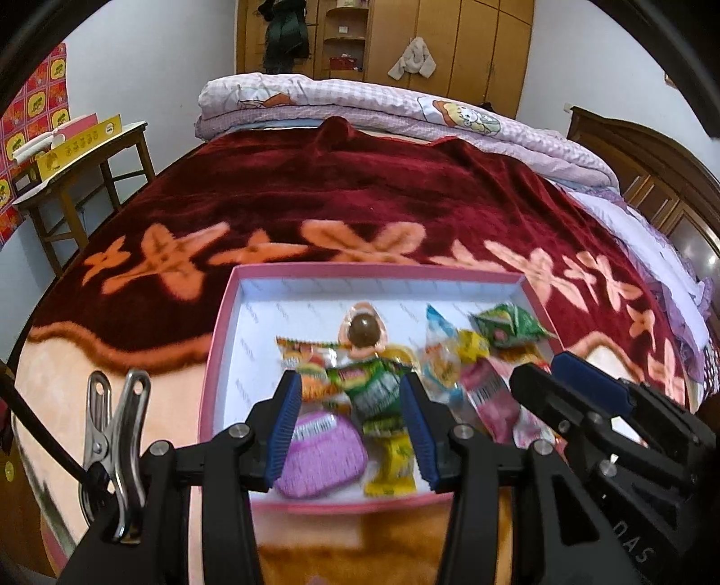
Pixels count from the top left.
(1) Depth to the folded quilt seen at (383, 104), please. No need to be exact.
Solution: I'd estimate 29 inches.
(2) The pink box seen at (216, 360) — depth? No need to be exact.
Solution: Estimated at 7 inches.
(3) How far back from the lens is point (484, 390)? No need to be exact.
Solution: Close to 6 inches.
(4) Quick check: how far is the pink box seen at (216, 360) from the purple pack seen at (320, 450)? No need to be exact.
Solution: Looks like 3 inches.
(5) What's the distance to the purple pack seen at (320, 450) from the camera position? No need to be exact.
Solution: That's 6 inches.
